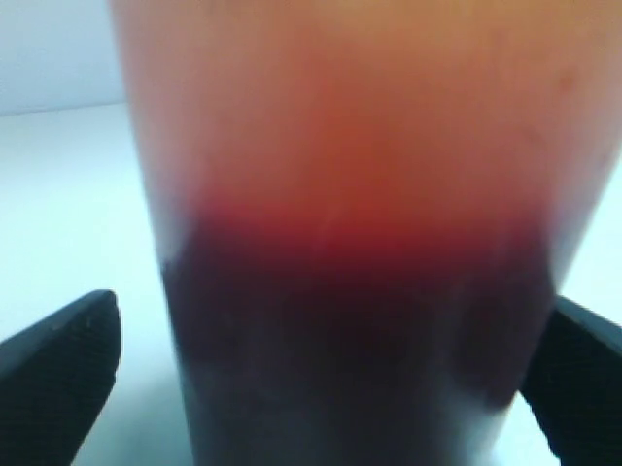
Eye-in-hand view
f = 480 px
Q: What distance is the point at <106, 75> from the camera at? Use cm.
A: Looks like 28.3 centimetres.
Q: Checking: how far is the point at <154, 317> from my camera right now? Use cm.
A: The depth is 16.0 centimetres.
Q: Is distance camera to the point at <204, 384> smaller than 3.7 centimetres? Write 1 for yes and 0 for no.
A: 0
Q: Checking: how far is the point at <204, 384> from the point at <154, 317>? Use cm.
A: ~8.3 centimetres
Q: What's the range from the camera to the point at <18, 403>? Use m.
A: It's about 0.073 metres away.
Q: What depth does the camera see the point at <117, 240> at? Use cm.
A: 19.2 centimetres from the camera.
